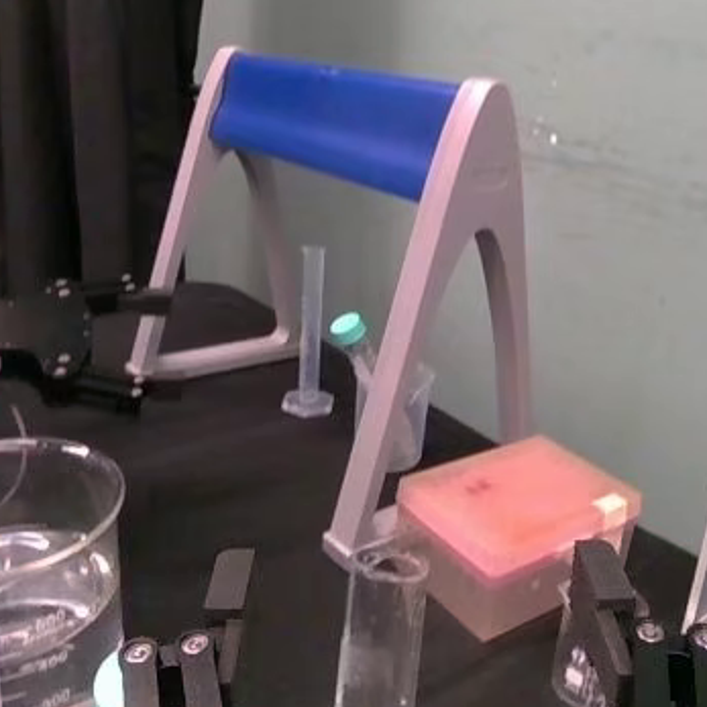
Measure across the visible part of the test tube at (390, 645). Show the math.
Actual size ≈ 1.9 cm
Edges: (340, 640), (421, 649)
Size in the image = √((421 − 340)² + (649 − 640)²) = 81 px
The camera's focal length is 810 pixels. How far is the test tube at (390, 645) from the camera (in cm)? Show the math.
Distance from the camera = focal length × actual size ÷ size in the image = 810 × 1.9 ÷ 81 = 19.0 cm
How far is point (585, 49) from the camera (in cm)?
81.9
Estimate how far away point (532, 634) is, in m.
0.421
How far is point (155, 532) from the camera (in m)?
0.482
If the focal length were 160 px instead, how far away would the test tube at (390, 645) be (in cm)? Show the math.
Distance from the camera = focal length × actual size ÷ size in the image = 160 × 1.9 ÷ 81 = 3.8 cm
